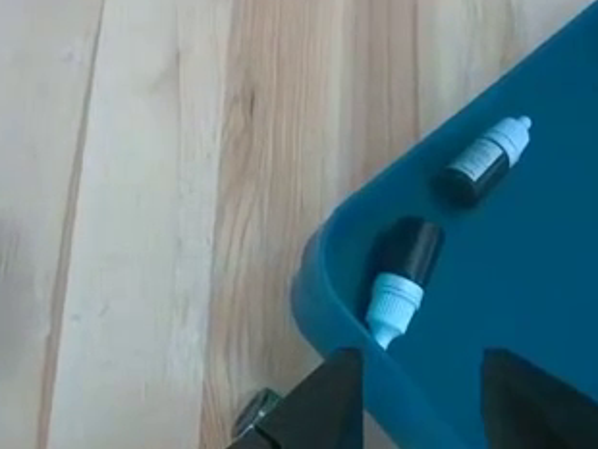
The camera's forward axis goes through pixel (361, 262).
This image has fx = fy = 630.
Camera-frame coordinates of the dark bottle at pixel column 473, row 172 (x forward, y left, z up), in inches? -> (9.0, -1.6, 1.3)
